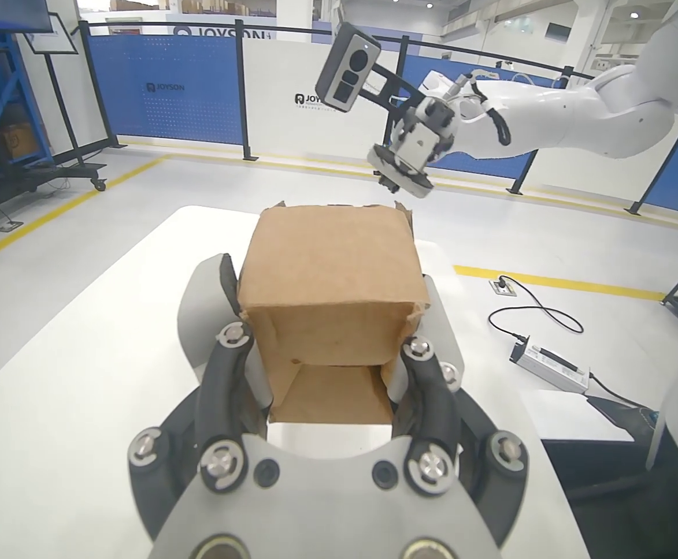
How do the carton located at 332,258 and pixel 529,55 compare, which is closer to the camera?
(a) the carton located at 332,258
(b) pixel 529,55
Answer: a
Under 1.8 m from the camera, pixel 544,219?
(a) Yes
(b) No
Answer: b
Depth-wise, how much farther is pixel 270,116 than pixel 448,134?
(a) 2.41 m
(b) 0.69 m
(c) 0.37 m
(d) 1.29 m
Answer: a
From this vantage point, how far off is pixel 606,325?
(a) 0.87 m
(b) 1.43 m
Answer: b
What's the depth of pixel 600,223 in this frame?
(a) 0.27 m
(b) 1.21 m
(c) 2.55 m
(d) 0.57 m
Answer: c
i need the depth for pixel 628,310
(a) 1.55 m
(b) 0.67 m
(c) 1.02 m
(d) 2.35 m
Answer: a
